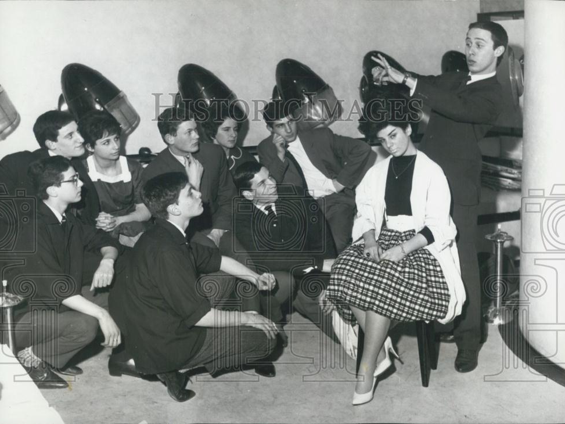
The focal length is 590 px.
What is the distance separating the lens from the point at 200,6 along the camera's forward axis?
3.17m

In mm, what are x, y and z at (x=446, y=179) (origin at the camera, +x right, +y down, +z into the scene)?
(728, -146, 2636)

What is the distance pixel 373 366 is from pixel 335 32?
1867 millimetres

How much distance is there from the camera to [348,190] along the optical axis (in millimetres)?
3293

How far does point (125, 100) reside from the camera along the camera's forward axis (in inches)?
126

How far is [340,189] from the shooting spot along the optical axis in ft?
10.8

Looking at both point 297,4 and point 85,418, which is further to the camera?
point 297,4

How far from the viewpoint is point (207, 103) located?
321 cm

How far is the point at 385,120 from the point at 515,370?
1.29 meters

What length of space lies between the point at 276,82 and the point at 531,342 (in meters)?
1.91

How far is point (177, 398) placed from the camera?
2.47 m

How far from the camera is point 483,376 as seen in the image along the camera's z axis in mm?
2688

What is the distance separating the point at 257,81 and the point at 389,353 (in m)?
1.65

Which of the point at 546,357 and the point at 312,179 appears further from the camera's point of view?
the point at 312,179

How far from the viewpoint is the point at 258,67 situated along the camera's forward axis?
3.34 metres

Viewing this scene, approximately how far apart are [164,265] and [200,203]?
1.04 ft

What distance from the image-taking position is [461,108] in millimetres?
2724

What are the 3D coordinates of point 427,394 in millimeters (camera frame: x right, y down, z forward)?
(620, 780, 2530)

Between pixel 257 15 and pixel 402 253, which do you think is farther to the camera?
pixel 257 15

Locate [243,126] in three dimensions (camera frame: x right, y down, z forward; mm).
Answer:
(-233, -506, 3495)

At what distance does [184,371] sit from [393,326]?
37.6 inches
